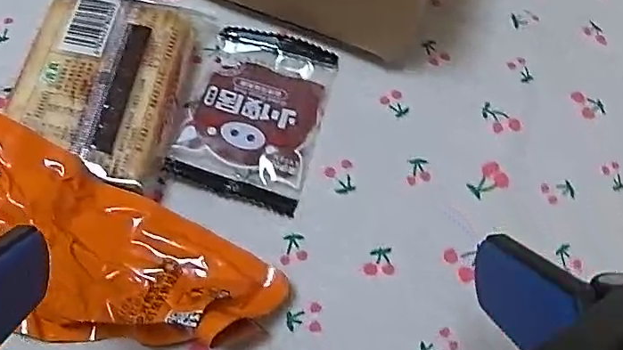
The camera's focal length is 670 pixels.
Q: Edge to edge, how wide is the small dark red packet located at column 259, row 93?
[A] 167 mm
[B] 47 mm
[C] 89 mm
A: B
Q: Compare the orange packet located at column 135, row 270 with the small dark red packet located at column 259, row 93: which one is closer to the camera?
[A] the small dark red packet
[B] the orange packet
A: B
